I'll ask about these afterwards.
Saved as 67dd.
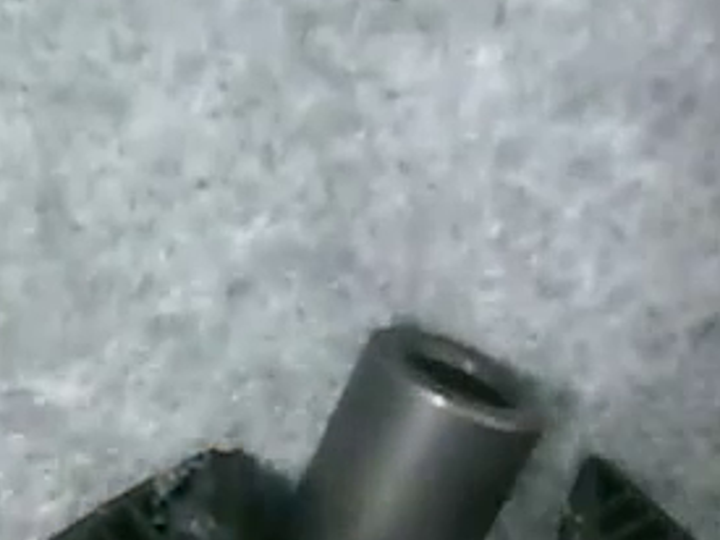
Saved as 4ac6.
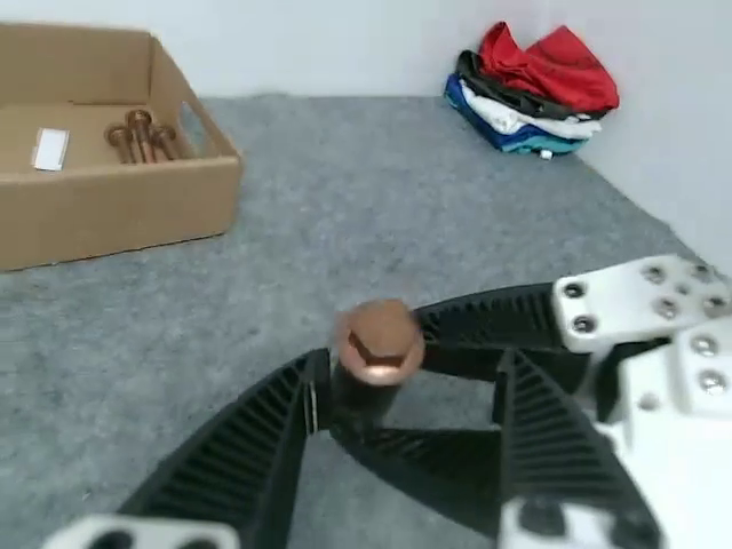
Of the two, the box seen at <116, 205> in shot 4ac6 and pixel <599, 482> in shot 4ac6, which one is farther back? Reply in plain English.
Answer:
The box seen at <116, 205> in shot 4ac6 is the more distant one.
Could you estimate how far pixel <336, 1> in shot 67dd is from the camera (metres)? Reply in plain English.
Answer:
Close to 0.104m.
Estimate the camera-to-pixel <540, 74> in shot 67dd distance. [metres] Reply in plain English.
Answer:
The depth is 0.108m.
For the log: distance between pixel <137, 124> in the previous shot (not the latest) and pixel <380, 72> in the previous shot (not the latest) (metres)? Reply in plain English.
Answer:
Close to 0.022m.
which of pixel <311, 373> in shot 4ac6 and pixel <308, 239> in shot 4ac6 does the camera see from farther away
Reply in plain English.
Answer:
I'd go with pixel <308, 239> in shot 4ac6.
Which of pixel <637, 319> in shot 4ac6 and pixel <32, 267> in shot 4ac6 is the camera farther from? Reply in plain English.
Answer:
Probably pixel <32, 267> in shot 4ac6.
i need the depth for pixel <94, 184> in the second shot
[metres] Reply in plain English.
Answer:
That's 0.300m.
